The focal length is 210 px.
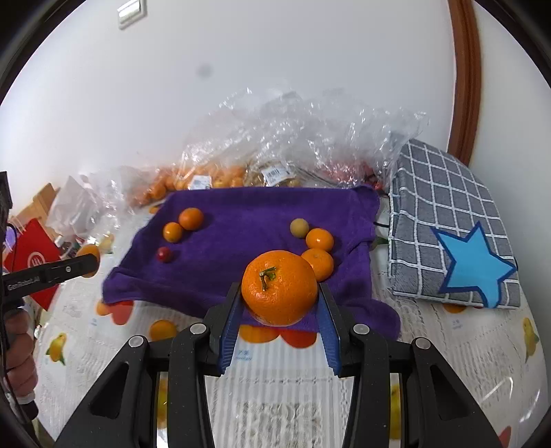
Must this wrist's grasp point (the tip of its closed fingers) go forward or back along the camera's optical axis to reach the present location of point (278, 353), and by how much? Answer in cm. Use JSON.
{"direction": "forward", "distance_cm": 6.0}

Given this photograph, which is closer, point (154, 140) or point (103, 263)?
point (103, 263)

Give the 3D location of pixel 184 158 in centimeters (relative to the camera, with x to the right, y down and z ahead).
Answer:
(-21.6, -17.2, 42.3)

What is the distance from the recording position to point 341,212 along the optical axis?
0.306 metres

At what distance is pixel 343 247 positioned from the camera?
26.6cm

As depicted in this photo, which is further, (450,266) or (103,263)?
(103,263)

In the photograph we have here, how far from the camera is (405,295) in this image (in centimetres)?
20.2

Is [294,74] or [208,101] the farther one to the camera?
[208,101]

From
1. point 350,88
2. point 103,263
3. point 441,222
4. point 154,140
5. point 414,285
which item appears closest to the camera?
point 414,285

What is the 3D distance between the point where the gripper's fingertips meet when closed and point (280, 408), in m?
0.123

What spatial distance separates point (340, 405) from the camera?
14.0cm

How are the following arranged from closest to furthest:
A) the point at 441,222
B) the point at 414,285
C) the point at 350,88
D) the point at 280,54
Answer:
the point at 414,285 < the point at 441,222 < the point at 280,54 < the point at 350,88

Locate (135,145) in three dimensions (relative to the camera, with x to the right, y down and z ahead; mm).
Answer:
(-402, -247, 454)

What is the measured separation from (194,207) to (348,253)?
27.5 centimetres

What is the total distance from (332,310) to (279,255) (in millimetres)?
40

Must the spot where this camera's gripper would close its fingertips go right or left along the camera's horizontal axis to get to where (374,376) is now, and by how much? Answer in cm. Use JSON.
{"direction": "right", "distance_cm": 2.8}

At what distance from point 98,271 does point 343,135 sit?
502mm

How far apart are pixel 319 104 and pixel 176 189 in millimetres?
348

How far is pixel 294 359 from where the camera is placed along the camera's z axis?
182 mm

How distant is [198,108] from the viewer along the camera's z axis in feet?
1.320

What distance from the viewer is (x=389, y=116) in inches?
11.20

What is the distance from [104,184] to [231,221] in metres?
0.344

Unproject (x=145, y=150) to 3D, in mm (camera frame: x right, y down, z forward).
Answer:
(-370, -230, 465)

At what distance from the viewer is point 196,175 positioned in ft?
1.375

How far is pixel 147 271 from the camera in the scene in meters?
0.273

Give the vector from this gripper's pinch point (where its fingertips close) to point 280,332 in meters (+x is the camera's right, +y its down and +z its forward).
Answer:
(0.000, 0.066, 0.076)

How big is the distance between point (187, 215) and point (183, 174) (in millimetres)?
166
